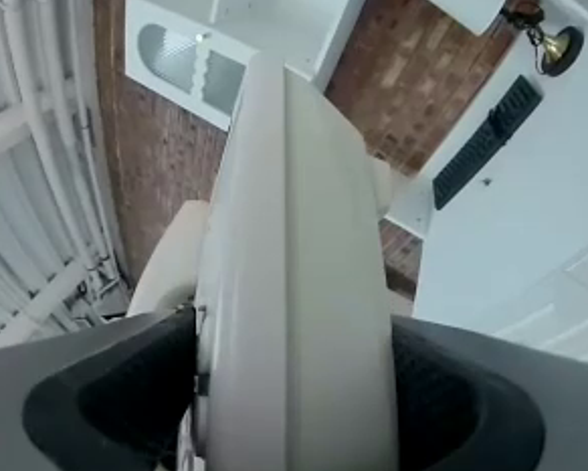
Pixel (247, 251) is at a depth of 7.9 centimeters.
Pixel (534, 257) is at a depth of 45.1 centimeters.
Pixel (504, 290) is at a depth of 49.7 centimeters.
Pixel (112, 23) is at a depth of 113.0 centimeters.
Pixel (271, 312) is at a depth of 7.4 centimeters.
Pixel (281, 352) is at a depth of 7.2 centimeters.
